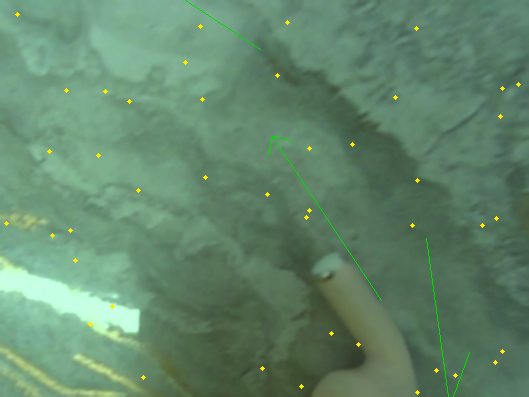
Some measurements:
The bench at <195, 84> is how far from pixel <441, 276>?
Looks like 4.8 cm.
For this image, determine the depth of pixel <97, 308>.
I'd estimate 8.8 cm.
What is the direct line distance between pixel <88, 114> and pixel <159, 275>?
Close to 2.8 cm.
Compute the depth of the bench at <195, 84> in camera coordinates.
7.8 cm.
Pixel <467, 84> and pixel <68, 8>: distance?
About 5.9 cm apart.
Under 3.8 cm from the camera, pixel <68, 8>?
Nope.
